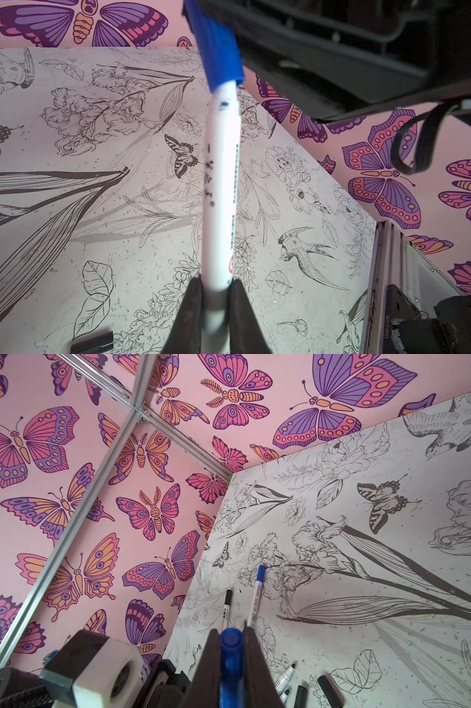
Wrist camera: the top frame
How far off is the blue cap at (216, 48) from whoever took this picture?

around 0.070 m

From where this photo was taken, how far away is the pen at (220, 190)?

around 0.075 m

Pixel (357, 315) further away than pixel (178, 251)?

yes

